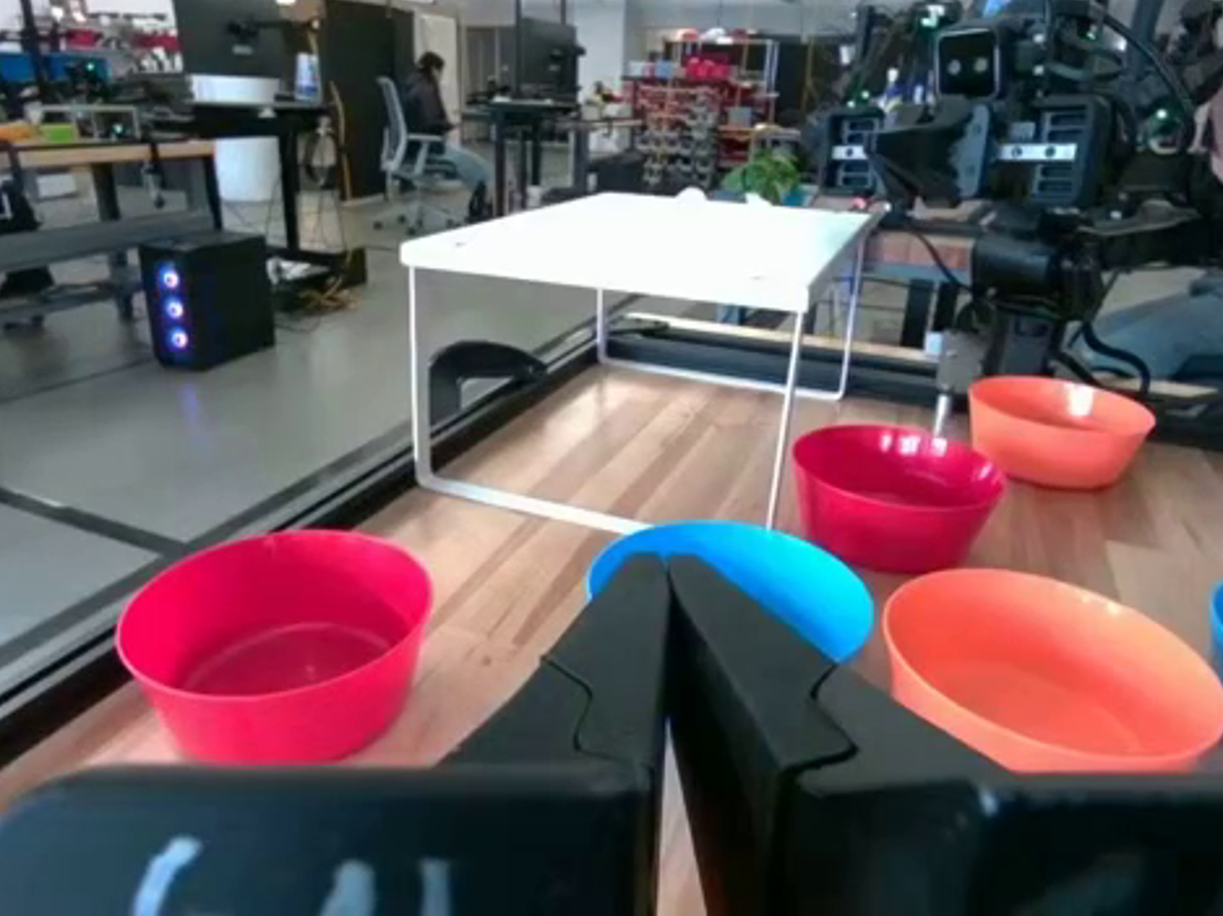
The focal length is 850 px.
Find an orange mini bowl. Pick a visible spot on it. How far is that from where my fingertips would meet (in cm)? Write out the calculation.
Where the fingertips would meet: at (675, 606), depth ≈ 11.0 cm
Orange mini bowl: at (1041, 669), depth ≈ 36.4 cm
Forward = object depth - fingertip depth = 36.4 - 11.0 = 25.4 cm
Right of the fingertips ≈ 18.2 cm
Down from the fingertips ≈ 7.2 cm
Total distance = sqrt(forward^2 + right^2 + down^2) = sqrt(25.4^2 + 18.2^2 + 7.2^2) = 32.1 cm
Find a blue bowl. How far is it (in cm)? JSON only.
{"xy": [804, 585], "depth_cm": 38.3}
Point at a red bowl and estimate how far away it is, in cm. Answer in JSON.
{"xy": [942, 484], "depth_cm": 51.0}
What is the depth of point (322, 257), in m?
3.65
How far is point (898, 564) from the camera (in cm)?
45.3
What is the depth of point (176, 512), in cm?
212.2
